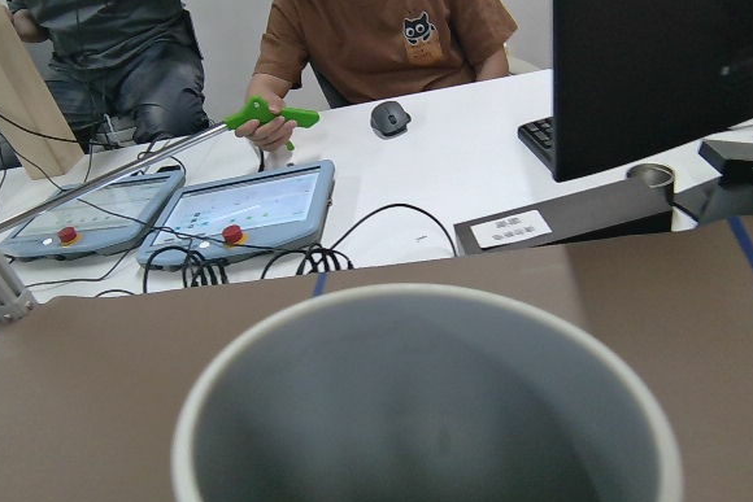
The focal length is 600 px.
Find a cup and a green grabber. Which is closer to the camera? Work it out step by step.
Cup: pixel (552, 431), depth ≈ 15.8 cm
Green grabber: pixel (257, 108), depth ≈ 105.6 cm
Comparison: 15.8 < 105.6
Answer: cup
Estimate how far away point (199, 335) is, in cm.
62.1
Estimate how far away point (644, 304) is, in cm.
50.8
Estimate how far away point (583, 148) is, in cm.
60.4
